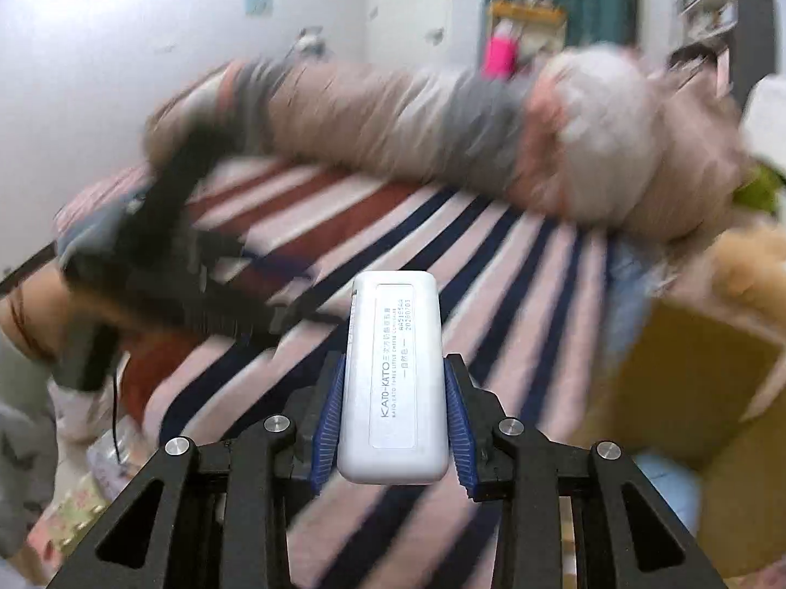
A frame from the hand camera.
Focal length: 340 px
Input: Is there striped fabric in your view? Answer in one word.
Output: Yes
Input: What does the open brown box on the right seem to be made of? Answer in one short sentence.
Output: It seems to be made of cardboard.
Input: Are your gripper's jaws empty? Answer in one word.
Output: No
Input: Can you tell how far the item located at [395, 369] is from the camera? No need to be exact.
Output: Approximately 11 cm.
